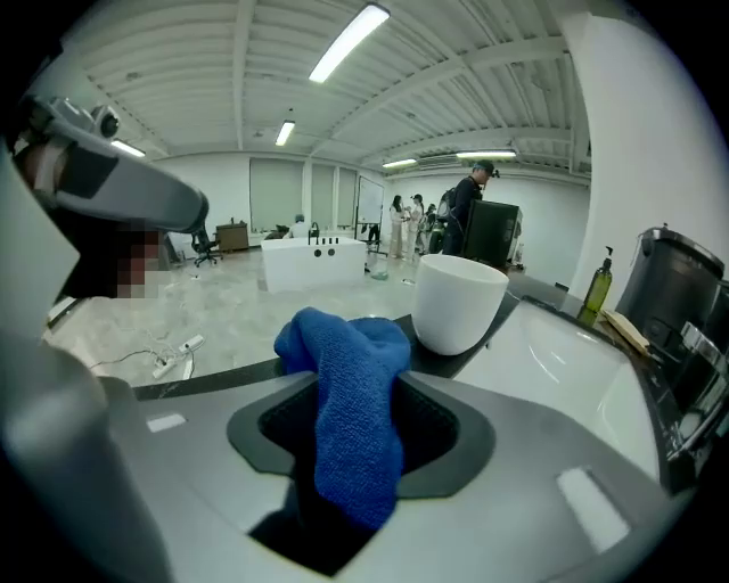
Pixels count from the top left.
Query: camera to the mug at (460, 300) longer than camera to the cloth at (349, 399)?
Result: yes
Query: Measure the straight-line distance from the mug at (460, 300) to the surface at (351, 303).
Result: around 205 centimeters
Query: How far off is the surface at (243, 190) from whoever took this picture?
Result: around 370 centimeters
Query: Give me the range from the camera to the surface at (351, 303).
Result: around 215 centimeters
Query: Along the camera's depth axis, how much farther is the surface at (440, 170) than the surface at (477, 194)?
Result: around 255 centimeters
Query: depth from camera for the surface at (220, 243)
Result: around 351 centimeters
